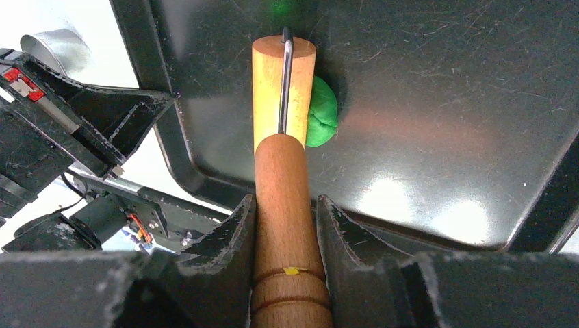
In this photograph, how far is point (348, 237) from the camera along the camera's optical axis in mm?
89

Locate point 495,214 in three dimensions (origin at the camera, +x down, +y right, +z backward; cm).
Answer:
(3.7, 15.0, -21.2)

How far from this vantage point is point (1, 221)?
7.66 inches

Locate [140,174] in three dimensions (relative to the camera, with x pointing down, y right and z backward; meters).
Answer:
(0.014, -0.209, -0.412)

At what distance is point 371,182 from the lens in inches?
9.65

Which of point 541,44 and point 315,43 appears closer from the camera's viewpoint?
point 541,44

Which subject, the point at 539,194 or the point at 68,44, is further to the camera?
the point at 68,44

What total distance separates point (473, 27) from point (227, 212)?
310mm

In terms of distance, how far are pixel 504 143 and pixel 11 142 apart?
0.313m

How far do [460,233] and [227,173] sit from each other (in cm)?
22.9

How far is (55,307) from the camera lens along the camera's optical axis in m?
0.031

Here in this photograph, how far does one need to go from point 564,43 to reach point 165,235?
19.51 inches

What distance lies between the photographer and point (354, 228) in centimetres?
9.7

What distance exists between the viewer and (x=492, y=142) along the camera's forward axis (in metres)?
0.185

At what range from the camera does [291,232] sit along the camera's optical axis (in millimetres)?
113

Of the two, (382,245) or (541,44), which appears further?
(541,44)

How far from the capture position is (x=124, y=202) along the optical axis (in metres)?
0.462
